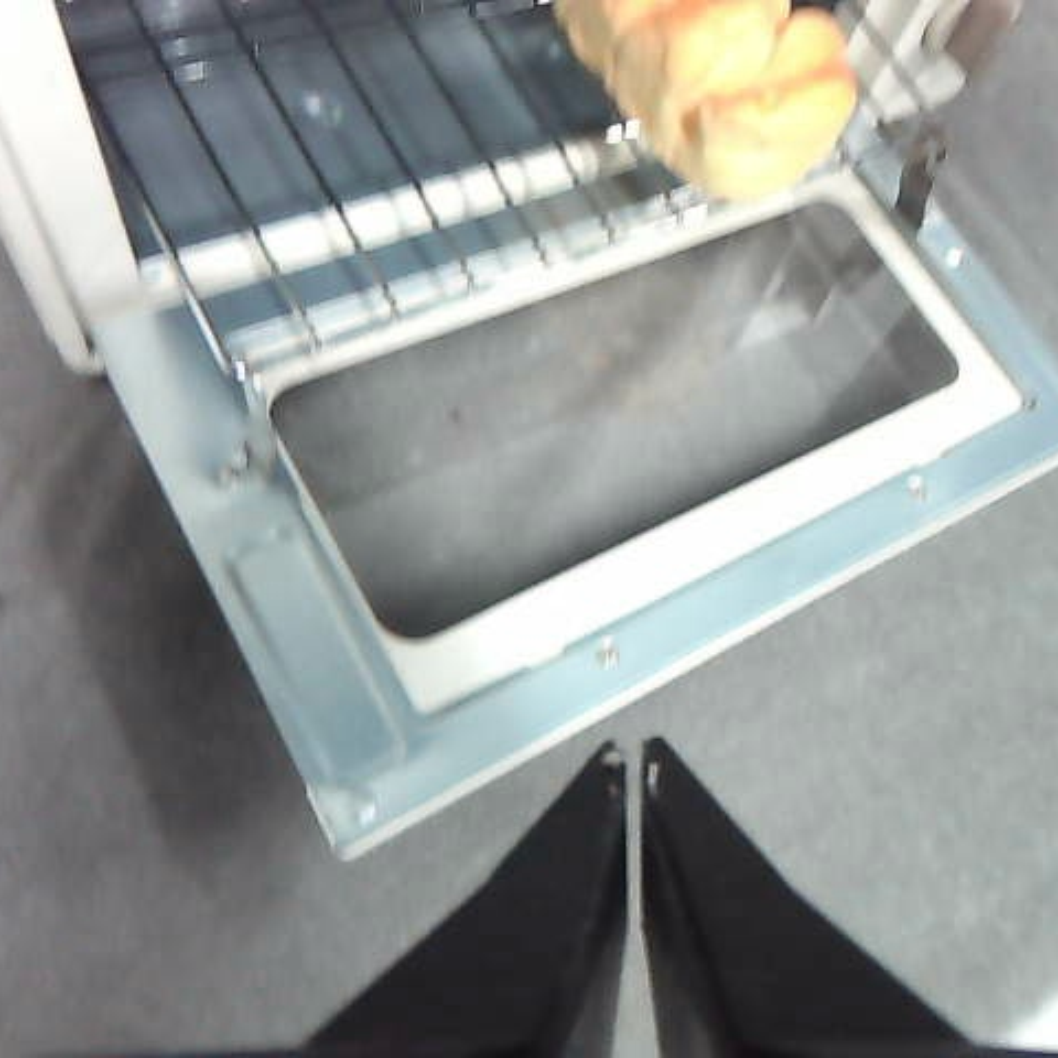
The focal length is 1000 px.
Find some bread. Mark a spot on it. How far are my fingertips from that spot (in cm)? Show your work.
Where the fingertips would meet: pixel (635, 732), depth ≈ 13.3 cm
Bread: pixel (739, 87), depth ≈ 27.8 cm
Ahead = object depth - fingertip depth = 27.8 - 13.3 = 14.5 cm
Right of the fingertips ≈ 2.9 cm
Down from the fingertips ≈ -15.0 cm
Straight-line distance = √(ahead² + right² + down²) = √(14.5² + 2.9² + (-15.0)²) = 21.1 cm
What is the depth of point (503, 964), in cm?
7.4
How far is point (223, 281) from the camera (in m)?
0.295
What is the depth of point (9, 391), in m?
0.312
